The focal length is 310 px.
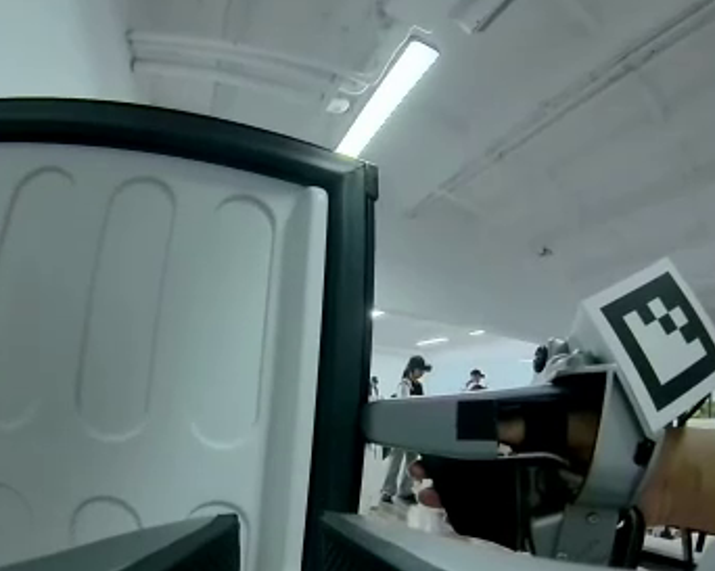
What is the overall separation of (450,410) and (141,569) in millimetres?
134

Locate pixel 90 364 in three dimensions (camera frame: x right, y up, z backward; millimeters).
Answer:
(-119, -32, -107)

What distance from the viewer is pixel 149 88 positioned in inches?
69.55

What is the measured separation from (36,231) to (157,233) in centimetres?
6.6

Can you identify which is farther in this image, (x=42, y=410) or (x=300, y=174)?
(x=300, y=174)

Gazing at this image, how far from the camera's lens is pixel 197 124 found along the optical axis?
0.507 ft

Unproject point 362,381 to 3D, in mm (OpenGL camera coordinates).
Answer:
(4, -48, -156)

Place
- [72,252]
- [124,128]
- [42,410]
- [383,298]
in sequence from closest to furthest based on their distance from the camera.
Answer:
[42,410]
[72,252]
[124,128]
[383,298]

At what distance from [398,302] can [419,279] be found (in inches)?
14.87

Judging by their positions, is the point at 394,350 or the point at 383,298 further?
the point at 394,350

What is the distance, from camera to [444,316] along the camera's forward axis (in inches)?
160.62

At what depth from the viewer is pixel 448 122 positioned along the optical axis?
2.631 metres

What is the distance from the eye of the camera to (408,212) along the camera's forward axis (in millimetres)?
3784

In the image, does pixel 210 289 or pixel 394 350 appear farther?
pixel 394 350

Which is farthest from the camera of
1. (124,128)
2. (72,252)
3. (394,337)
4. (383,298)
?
(394,337)

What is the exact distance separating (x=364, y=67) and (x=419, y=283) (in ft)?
8.437

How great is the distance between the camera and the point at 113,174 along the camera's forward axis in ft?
0.436

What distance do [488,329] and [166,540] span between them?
4.658 m

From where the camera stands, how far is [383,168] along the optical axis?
3.148 metres

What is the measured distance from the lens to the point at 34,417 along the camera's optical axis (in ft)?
0.291

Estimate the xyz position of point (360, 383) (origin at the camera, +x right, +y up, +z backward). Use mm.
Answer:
(3, -49, -155)

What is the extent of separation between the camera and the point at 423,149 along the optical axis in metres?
2.921

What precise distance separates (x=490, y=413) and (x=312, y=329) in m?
0.089
